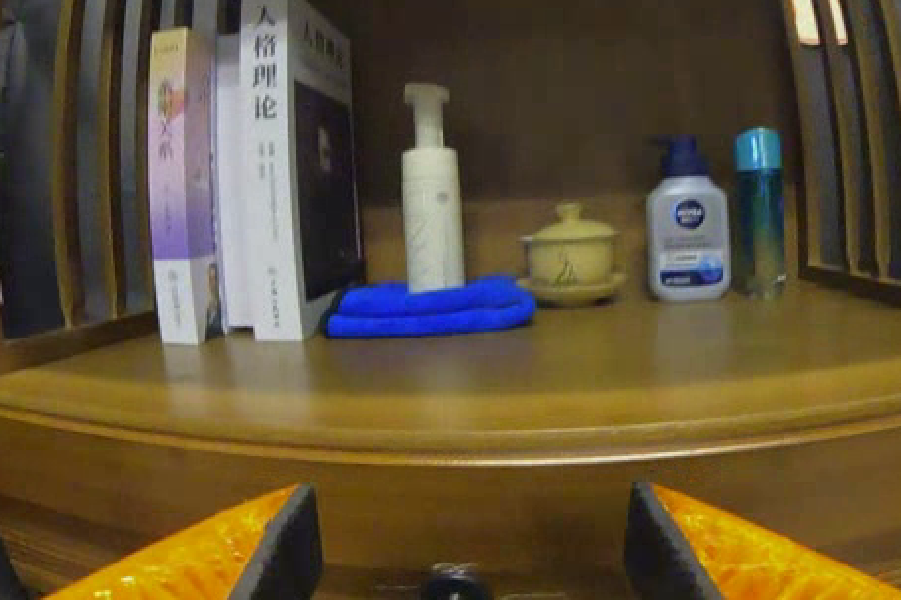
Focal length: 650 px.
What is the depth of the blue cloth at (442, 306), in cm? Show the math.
Real span ~ 13.4 cm
Edges: (330, 314), (535, 301)
Span in pixels = sqrt((535 - 330)**2 + (314 - 301)**2) = 205 px
Distance = focal length * real span / span in pixels = 650 * 13.4 / 205 = 42.5 cm
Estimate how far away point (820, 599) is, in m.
0.083
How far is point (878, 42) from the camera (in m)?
0.353
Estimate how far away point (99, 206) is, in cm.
39.5
